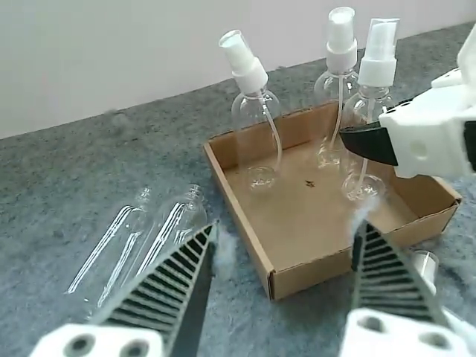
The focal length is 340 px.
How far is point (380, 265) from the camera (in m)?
0.10
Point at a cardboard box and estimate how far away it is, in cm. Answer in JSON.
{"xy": [293, 227], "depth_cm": 29.0}
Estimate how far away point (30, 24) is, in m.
0.37
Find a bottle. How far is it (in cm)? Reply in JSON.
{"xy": [255, 107], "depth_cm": 26.4}
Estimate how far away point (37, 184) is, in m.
0.37
